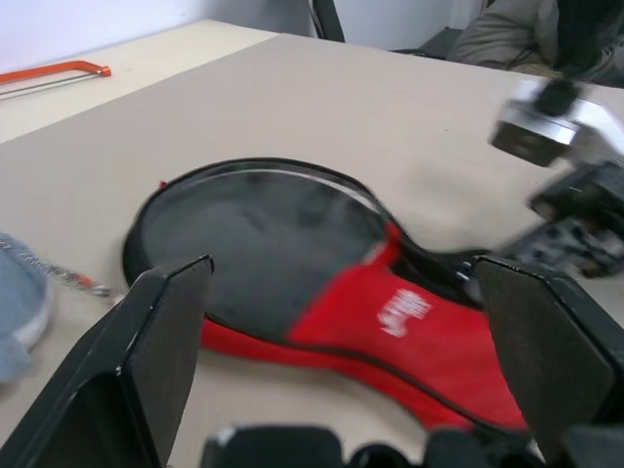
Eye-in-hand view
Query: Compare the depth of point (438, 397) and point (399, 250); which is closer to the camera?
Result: point (438, 397)
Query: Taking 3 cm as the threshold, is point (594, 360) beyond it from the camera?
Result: yes
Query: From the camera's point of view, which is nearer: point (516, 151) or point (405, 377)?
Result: point (405, 377)
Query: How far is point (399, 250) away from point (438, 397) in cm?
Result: around 10.6 cm
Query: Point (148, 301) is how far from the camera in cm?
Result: around 7.0 cm
